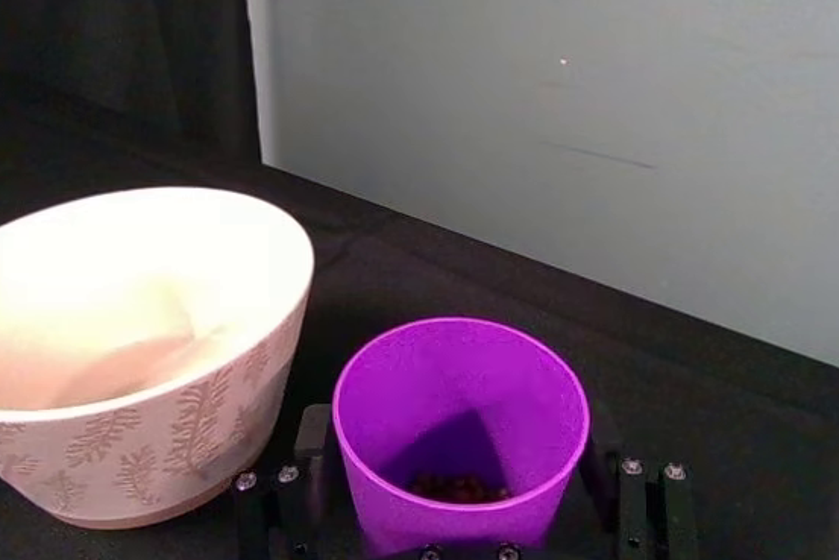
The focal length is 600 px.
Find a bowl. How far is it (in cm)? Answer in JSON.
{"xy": [116, 330], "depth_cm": 26.3}
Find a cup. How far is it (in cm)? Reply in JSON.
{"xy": [452, 396], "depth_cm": 16.0}
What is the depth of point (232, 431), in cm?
19.5
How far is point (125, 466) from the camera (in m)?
0.172
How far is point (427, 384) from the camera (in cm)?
15.9
